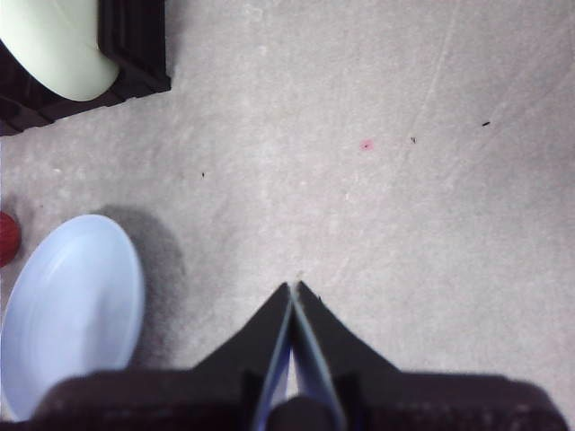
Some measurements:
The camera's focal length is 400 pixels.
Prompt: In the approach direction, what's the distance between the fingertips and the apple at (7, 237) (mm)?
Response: I'd say 291 millimetres.

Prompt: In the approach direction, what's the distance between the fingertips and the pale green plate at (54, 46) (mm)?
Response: I'd say 217 millimetres.

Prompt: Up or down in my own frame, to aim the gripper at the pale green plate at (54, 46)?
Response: Shift up.

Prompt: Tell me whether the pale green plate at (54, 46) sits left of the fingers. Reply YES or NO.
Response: YES

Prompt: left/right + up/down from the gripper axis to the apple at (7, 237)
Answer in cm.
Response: Go 31.4 centimetres to the left and 11.2 centimetres down.

